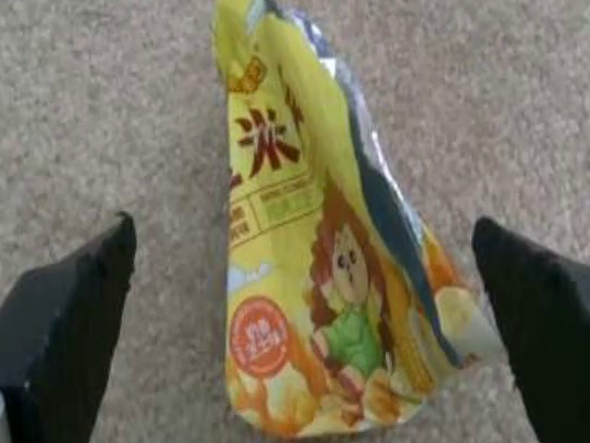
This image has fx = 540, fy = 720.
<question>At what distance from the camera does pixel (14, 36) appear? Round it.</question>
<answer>19 centimetres</answer>
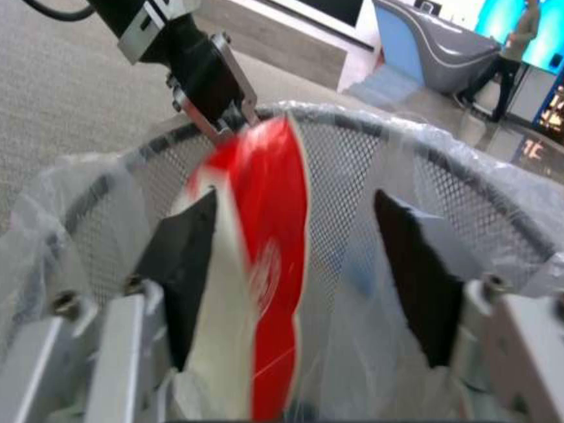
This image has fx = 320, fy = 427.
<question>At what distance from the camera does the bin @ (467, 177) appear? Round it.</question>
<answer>19 centimetres</answer>
